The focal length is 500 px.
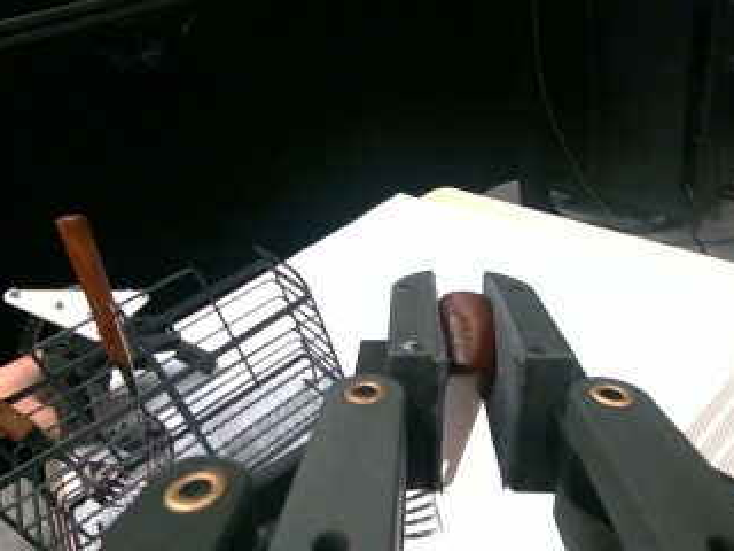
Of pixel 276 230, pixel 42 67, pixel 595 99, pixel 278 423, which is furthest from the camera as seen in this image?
pixel 595 99

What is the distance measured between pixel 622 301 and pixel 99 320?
41.0cm

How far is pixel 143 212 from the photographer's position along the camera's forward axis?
105.7 centimetres

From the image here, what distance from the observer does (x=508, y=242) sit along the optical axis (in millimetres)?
559

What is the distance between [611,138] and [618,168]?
0.339 ft

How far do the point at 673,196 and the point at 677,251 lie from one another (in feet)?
4.107

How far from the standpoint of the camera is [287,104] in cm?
116.1

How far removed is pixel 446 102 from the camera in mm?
1432

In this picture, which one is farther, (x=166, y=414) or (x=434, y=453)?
(x=166, y=414)

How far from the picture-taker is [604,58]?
139.7 centimetres

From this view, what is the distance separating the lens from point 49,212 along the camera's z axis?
96.8cm

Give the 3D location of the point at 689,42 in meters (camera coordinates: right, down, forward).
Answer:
(0.859, -0.621, 1.253)

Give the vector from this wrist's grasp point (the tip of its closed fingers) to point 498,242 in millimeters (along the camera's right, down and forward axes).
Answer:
(134, -45, 453)

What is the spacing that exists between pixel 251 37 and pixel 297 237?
46.1cm

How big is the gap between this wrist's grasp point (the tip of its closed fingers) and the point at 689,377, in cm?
32.5

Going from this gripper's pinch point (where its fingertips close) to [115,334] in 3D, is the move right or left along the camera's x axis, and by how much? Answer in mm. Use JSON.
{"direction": "left", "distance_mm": 180}

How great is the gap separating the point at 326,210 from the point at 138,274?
1.524 feet

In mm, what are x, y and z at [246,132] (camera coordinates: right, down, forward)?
(-263, -316, 1124)

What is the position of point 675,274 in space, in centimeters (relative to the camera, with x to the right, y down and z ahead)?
(28.8, -0.1, 44.2)

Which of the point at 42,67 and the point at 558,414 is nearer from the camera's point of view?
the point at 558,414

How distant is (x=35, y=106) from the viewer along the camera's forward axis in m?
0.907

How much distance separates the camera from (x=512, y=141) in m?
1.611

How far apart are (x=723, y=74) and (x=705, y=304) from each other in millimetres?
1310

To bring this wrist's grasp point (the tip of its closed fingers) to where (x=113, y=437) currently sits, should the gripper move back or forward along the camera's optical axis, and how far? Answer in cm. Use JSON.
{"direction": "forward", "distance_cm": 29.0}

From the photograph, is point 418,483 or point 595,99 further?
point 595,99

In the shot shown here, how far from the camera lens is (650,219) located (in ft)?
5.278

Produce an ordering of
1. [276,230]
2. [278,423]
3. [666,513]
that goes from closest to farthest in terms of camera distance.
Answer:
[666,513] < [278,423] < [276,230]
